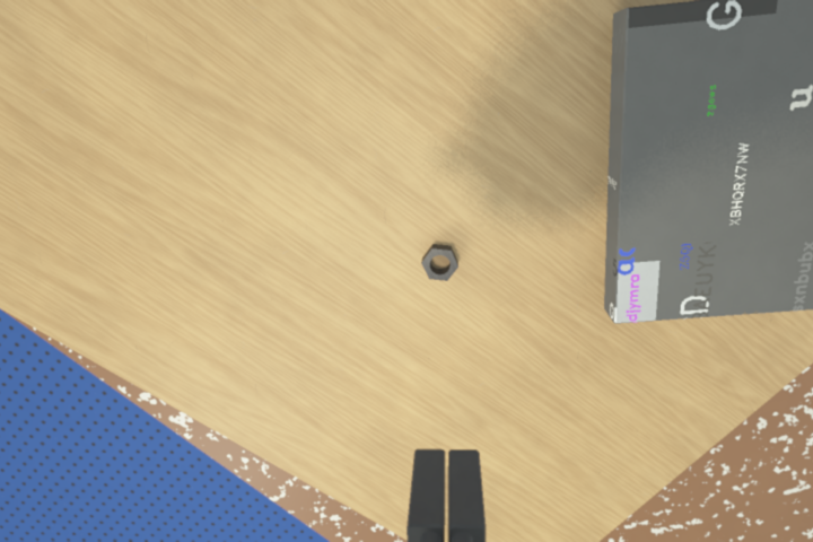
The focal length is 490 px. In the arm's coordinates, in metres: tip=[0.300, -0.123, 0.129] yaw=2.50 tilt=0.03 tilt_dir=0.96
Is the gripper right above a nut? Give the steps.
Nut: pixel (439, 272)
Where the gripper would land: (447, 253)
Error right in the image ≈ -0.005 m
Error up in the image ≈ -0.010 m
Image right, in the arm's axes = (cos(yaw), sin(yaw)) = (cos(2.50), sin(2.50)) = (-0.801, 0.598)
Image up, in the arm's axes = (-sin(yaw), cos(yaw)) = (-0.598, -0.801)
Move = error right * image right + error up * image up = -0.005 * (-0.801, 0.598) + (-0.010) * (-0.598, -0.801) = (0.010, 0.005) m
Goal = tip + move = (0.300, -0.123) + (0.010, 0.005) = (0.310, -0.118) m
Length of the move = sqrt(0.010^2 + 0.005^2) = 0.011 m
Lined up (within 0.02 m)? 0.011 < 0.02, so yes
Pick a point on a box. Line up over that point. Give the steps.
Box: pixel (732, 153)
Where the gripper would land: (447, 253)
Error right in the image ≈ 0.146 m
Error up in the image ≈ 0.063 m
Image right, in the arm's axes = (cos(yaw), sin(yaw)) = (cos(2.50), sin(2.50)) = (-0.801, 0.598)
Image up, in the arm's axes = (-sin(yaw), cos(yaw)) = (-0.598, -0.801)
Move = error right * image right + error up * image up = 0.146 * (-0.801, 0.598) + 0.063 * (-0.598, -0.801) = (-0.155, 0.037) m
Goal = tip + move = (0.300, -0.123) + (-0.155, 0.037) = (0.145, -0.086) m
Length of the move = sqrt((-0.155)^2 + 0.037^2) = 0.159 m
Lined up before moving (within 0.02 m)? 0.159 >= 0.02, so no
